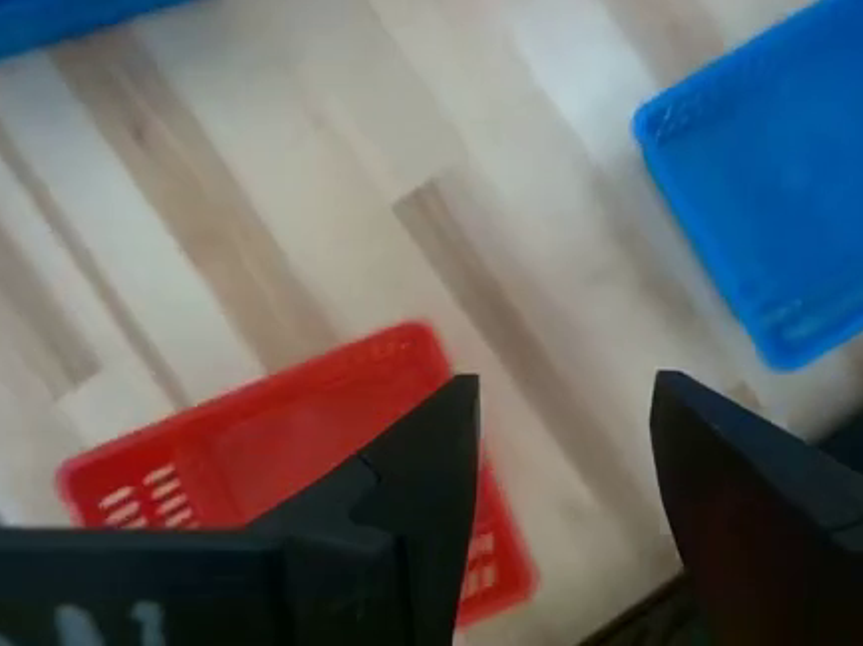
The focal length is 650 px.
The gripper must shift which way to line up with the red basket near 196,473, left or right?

I'd say left.

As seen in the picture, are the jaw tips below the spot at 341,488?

No.

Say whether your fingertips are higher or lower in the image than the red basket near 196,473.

The fingertips are higher in the image.

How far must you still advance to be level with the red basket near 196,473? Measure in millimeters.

The red basket near 196,473 is 151 millimeters ahead.

